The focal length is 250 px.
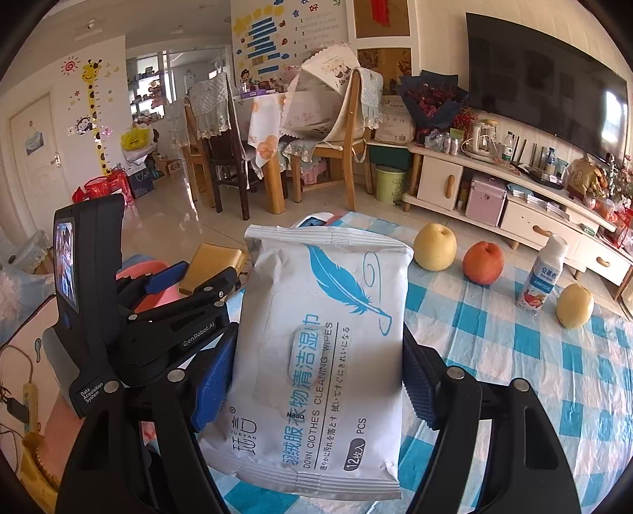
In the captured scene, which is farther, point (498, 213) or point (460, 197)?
point (460, 197)

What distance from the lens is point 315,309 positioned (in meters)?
0.103

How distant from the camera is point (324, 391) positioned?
8.7 centimetres

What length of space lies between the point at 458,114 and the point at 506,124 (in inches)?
13.00

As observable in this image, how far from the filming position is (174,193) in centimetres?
227.9

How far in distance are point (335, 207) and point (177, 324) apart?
1557mm

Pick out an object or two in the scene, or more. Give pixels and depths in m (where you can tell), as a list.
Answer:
- soft white wipes pack [321, 357]: 0.093 m
- small white drink bottle [541, 277]
- yellow pear [435, 247]: 0.369 m
- red apple [483, 263]: 0.338 m

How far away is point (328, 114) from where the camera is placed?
1.297 metres

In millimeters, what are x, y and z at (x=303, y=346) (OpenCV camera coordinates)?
(-5, 36, 95)

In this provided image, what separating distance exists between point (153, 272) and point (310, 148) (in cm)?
127.6

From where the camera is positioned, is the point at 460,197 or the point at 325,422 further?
the point at 460,197

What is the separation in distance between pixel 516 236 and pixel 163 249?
2.213m

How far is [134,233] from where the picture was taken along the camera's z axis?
1.665 metres

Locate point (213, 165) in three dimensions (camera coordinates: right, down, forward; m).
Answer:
(-0.709, -0.634, 1.504)

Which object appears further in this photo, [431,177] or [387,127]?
[387,127]

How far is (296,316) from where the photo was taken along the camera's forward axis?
0.102 meters

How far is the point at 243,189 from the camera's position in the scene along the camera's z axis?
1.447 meters

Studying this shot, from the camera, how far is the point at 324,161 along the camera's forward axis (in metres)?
1.979
